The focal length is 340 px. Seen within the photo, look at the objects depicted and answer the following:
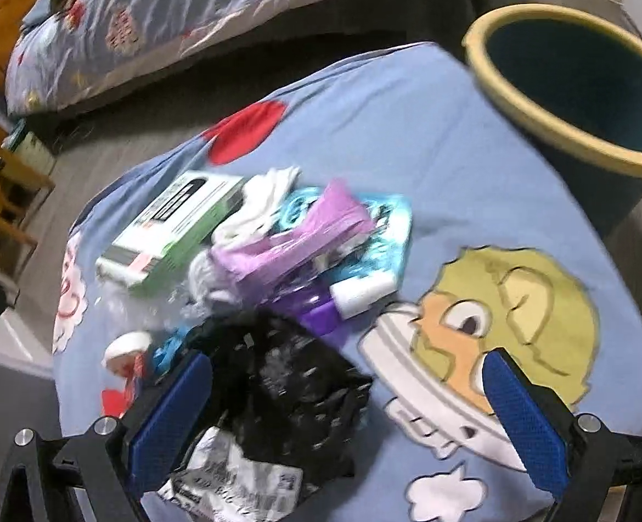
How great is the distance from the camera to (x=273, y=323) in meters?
0.165

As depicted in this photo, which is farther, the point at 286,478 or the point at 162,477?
the point at 286,478

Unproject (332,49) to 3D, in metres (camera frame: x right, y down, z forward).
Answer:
(0.020, -0.535, 0.734)

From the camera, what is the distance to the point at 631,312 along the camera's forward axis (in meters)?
0.146

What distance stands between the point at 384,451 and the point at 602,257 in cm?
18.8

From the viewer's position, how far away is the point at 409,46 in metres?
0.312

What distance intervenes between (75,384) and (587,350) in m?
0.438

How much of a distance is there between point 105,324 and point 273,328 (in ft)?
0.752

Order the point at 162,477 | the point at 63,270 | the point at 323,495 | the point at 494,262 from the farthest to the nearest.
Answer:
the point at 63,270
the point at 494,262
the point at 323,495
the point at 162,477

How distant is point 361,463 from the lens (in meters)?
0.171

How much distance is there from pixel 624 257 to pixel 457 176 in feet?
1.235

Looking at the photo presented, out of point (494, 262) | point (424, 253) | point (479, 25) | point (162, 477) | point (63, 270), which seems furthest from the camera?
point (63, 270)

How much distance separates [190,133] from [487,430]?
86.0 cm

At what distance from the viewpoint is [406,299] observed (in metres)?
0.208

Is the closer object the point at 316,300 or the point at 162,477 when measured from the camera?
the point at 162,477

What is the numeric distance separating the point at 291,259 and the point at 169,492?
158 mm

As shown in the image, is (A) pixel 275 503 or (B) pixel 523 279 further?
(B) pixel 523 279

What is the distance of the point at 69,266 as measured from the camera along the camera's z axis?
0.344 m

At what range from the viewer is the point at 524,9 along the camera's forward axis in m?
0.253

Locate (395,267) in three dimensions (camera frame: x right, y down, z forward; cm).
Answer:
(4.8, 0.4, 21.1)

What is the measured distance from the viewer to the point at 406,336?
19.8 centimetres

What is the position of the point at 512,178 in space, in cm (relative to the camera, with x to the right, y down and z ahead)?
(13.8, -6.1, 21.1)

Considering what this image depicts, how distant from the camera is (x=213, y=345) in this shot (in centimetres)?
15.9
